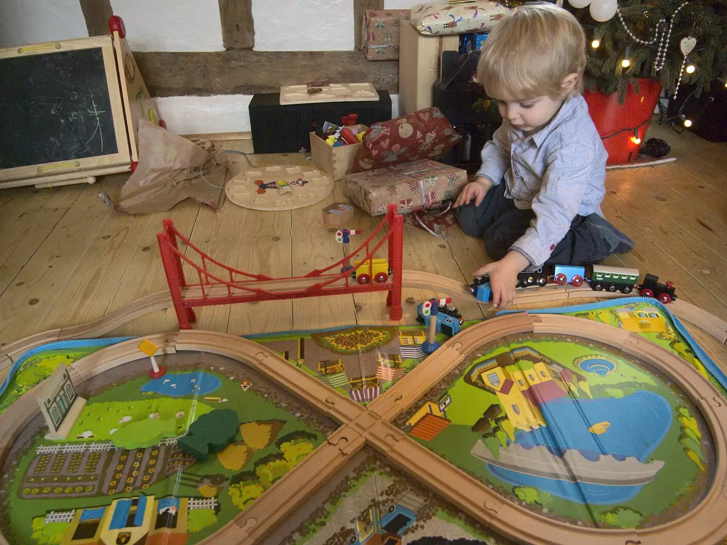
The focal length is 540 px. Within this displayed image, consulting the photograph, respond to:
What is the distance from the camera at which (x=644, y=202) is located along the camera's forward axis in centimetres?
171

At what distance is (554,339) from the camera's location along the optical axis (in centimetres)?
111

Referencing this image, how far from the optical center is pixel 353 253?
1.10 metres

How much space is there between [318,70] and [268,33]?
9.7 inches

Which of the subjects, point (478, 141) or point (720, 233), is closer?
point (720, 233)

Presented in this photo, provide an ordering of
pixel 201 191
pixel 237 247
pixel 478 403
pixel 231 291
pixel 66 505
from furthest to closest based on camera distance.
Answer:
pixel 201 191 > pixel 237 247 > pixel 231 291 > pixel 478 403 > pixel 66 505

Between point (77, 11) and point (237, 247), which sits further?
point (77, 11)

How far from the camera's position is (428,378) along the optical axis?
3.27ft

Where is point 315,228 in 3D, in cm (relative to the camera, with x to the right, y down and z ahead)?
(-14, -13, 159)

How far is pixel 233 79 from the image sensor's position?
225cm

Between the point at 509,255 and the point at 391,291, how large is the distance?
0.87 feet

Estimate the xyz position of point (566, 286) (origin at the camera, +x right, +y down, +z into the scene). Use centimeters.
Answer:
(48, 3, 126)

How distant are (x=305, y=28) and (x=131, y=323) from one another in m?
1.52

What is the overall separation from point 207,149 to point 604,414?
63.8 inches

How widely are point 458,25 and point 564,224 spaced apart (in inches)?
38.2

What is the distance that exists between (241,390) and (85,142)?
1.31 meters

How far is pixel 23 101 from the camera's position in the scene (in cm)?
181

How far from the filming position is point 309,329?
1173mm

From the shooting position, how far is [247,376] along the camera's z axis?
40.7 inches

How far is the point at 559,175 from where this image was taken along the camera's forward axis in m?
1.19

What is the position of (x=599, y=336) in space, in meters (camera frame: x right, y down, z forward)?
(0.49, 0.13, 1.10)

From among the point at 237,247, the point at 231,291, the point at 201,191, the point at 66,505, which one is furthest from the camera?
the point at 201,191

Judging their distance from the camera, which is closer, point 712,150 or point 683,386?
point 683,386
